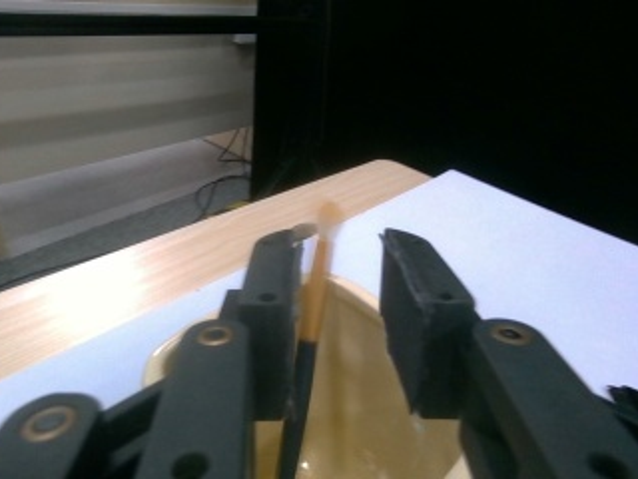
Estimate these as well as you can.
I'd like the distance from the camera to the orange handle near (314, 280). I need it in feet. About 0.5 ft
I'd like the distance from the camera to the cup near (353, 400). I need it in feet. About 0.6 ft
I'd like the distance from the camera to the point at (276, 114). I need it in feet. About 4.4 ft
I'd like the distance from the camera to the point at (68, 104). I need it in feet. About 4.0 ft
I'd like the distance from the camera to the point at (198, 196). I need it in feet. About 5.9 ft
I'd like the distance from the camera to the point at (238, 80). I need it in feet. About 5.5 ft
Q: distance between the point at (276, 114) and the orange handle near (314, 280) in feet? About 4.2 ft
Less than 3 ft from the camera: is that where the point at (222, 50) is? No
